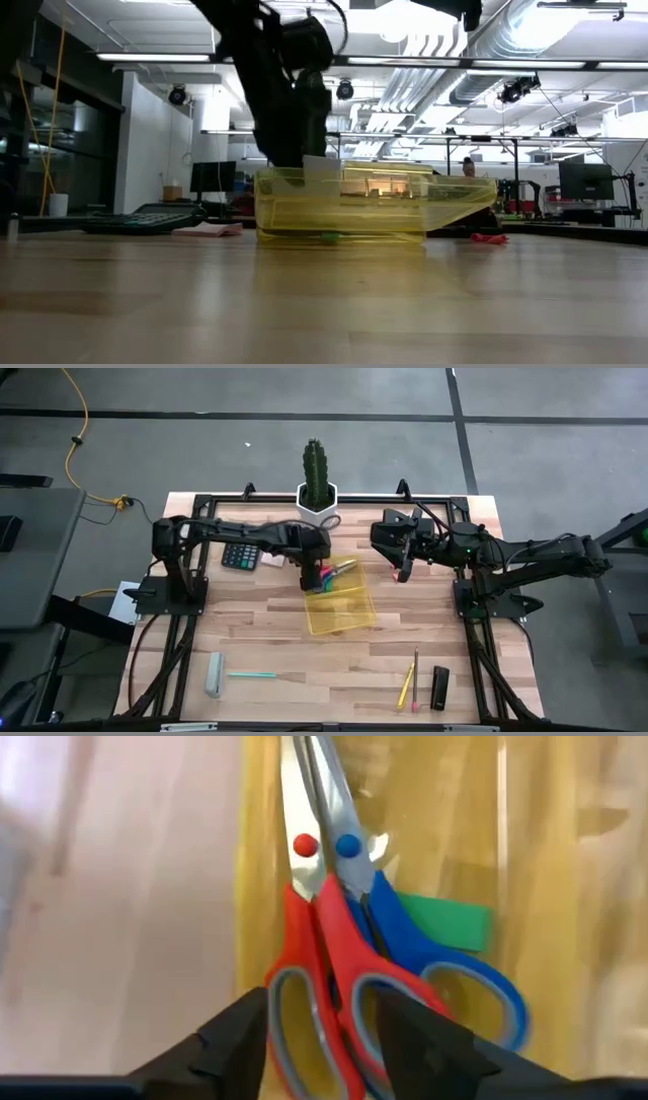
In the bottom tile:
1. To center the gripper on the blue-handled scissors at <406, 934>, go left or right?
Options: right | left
right
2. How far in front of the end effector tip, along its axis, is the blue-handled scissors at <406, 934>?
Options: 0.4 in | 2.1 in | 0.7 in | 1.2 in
1.2 in
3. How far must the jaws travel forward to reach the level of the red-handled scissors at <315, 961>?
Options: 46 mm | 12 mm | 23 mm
23 mm
